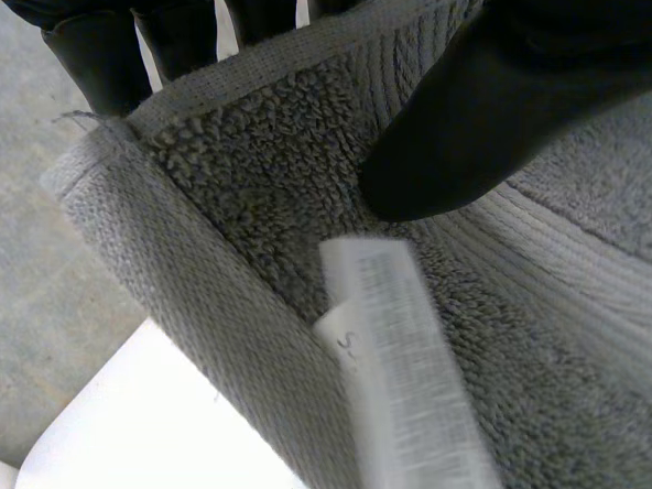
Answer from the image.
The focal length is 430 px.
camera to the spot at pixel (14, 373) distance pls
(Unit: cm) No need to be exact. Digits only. 50
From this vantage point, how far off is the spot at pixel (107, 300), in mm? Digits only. 543
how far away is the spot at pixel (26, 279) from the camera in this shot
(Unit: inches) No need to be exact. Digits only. 20
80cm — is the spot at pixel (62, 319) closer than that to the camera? yes
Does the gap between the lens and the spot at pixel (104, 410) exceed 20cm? yes
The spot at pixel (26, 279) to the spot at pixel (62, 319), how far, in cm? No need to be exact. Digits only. 6
